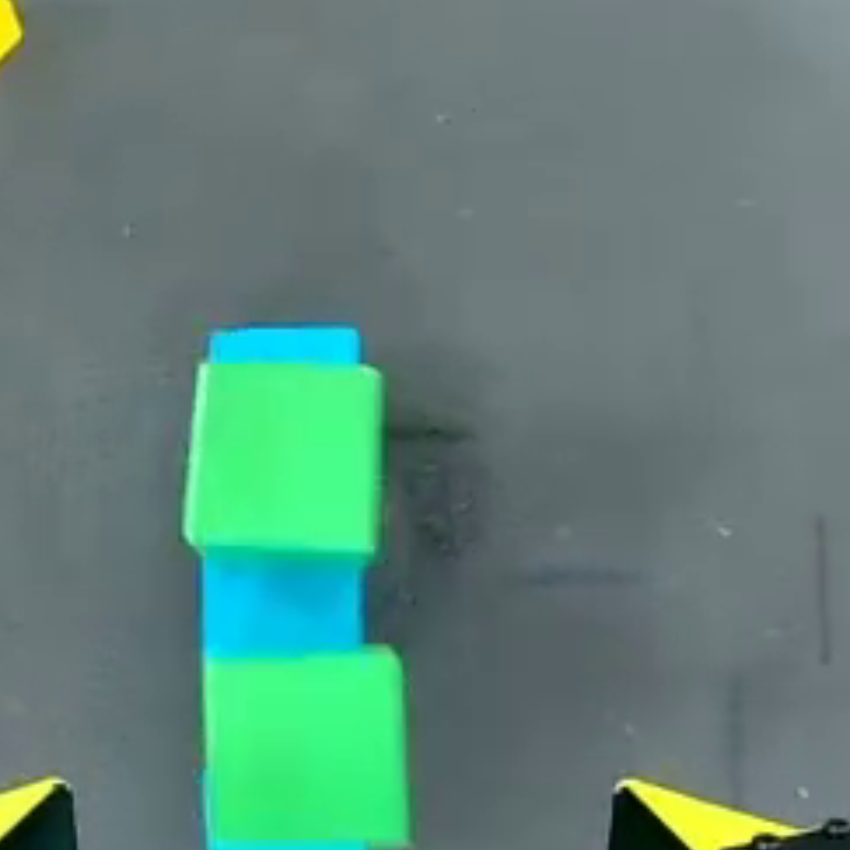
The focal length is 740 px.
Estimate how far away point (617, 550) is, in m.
0.175
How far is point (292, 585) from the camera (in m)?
0.140
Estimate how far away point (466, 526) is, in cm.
17.4
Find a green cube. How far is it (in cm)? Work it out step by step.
Location: (302, 732)
Endpoints: (208, 756), (404, 747)
Span in pixels = √((404 − 208)² + (756 − 747)²) = 196 px
Real span ≈ 2.9 cm
Distance from the camera = focal length × real span ÷ span in pixels = 740 × 2.9 ÷ 196 = 10.9 cm
